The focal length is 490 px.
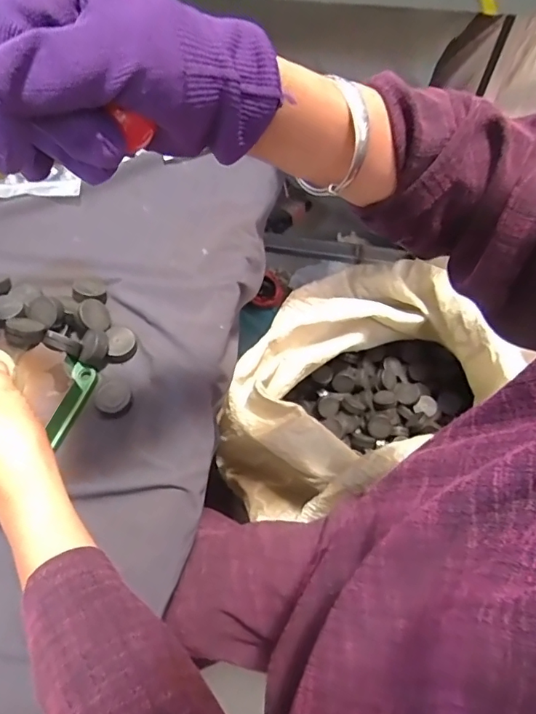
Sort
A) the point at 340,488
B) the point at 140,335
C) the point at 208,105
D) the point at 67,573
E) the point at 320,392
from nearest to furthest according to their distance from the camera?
the point at 208,105 < the point at 67,573 < the point at 140,335 < the point at 340,488 < the point at 320,392

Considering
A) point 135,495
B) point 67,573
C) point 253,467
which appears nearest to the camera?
point 67,573

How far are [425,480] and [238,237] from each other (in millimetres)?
337

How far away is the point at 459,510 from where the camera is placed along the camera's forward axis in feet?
0.806

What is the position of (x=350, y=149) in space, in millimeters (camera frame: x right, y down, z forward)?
(41, -113, 272)

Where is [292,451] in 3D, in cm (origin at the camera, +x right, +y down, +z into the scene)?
(2.0, 10.9, 56.4)

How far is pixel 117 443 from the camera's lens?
39.7 centimetres

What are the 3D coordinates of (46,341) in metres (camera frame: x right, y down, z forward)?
(-0.202, -0.013, 0.413)

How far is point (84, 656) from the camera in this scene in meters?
0.247

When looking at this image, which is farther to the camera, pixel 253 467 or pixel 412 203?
pixel 253 467

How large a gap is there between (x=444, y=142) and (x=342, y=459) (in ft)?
1.281

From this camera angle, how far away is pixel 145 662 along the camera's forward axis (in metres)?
0.258

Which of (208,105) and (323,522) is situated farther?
(323,522)

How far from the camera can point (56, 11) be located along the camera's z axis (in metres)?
0.174

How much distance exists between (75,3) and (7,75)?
45 mm

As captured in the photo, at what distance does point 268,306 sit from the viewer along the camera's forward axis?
0.916 meters

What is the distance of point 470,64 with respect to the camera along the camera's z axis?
0.893m

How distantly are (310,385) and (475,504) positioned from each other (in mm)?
516

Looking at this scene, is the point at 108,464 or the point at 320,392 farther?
the point at 320,392

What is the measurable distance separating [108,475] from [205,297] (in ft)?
0.652

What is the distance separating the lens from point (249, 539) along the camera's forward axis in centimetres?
45.6

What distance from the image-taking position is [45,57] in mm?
165

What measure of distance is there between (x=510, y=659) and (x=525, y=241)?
21.2cm
